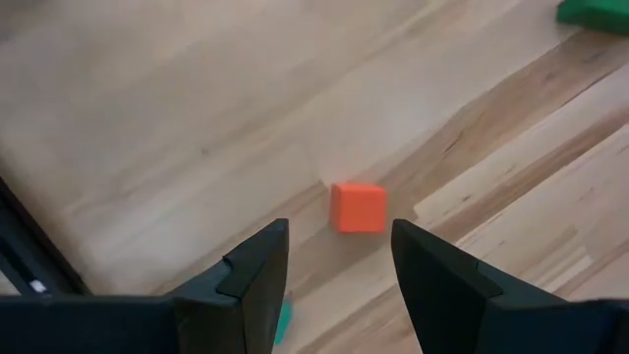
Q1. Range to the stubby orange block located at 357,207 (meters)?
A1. Its depth is about 0.200 m.

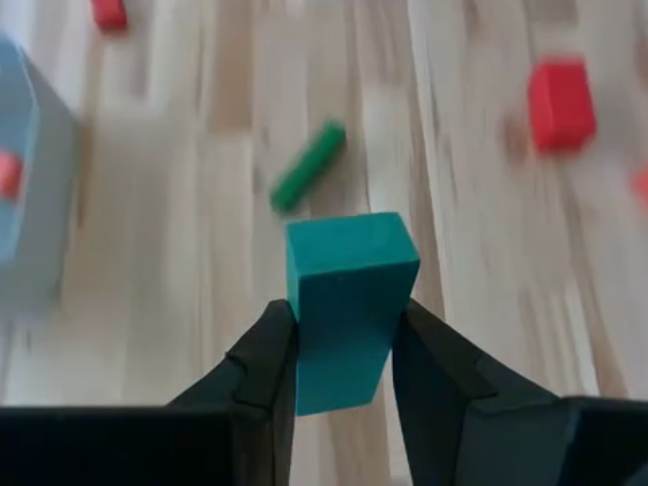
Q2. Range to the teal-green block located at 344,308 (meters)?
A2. Its depth is about 0.088 m.

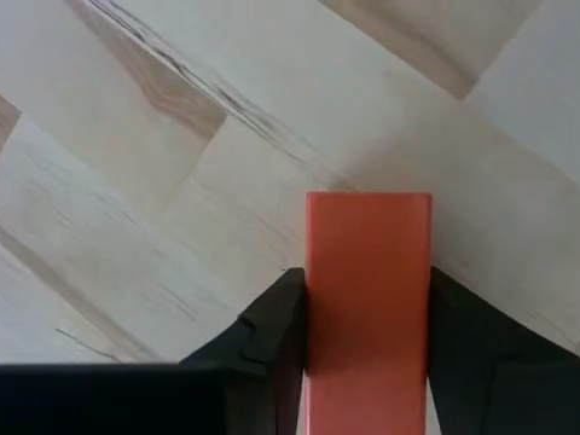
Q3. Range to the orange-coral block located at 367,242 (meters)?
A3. Its depth is about 0.090 m.

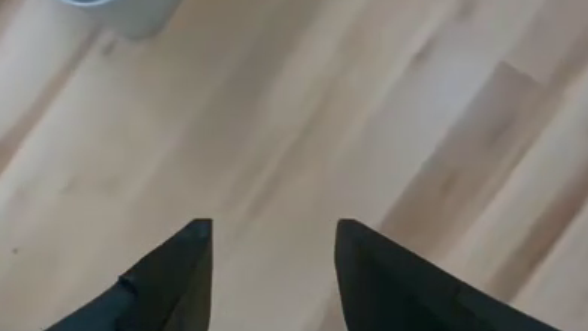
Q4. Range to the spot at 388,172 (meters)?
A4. Its depth is about 0.304 m.

